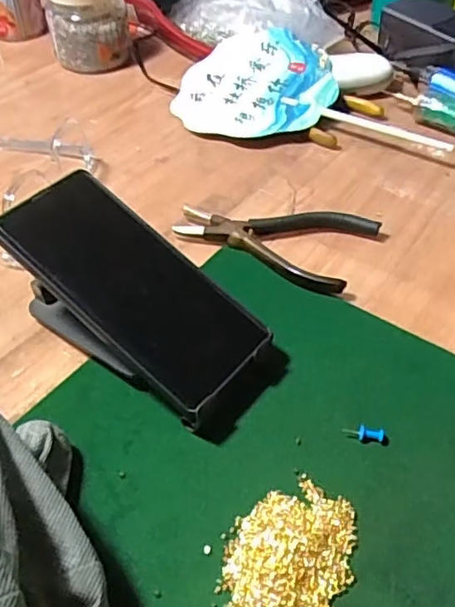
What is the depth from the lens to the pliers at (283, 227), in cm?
45.1
